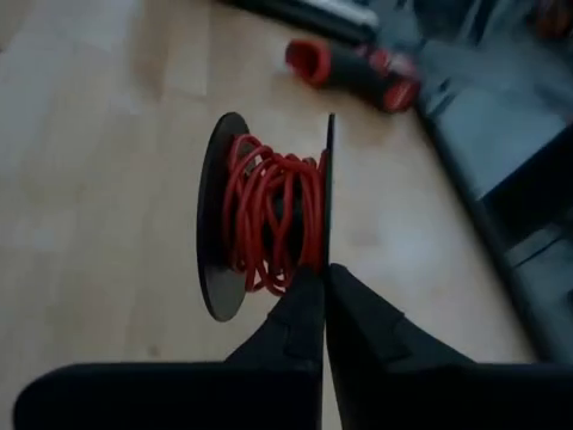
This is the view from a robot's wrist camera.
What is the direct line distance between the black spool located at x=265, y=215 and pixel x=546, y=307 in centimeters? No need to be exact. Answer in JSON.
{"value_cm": 203}
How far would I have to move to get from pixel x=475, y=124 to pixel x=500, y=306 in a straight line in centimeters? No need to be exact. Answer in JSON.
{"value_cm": 274}
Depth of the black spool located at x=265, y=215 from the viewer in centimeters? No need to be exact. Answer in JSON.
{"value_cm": 11}
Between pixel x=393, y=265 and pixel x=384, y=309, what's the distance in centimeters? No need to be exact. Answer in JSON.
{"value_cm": 29}
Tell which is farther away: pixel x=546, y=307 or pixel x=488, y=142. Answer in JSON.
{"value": "pixel x=488, y=142"}
